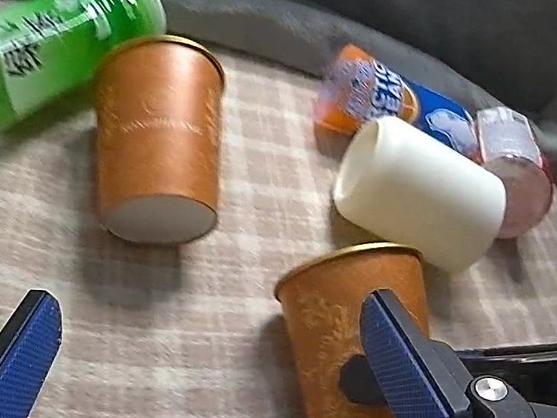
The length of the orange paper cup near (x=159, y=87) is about 10 cm.
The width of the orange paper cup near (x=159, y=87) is 6 cm.
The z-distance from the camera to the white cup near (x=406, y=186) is 25 cm.
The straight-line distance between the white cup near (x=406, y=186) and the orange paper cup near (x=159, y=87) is 15 cm.
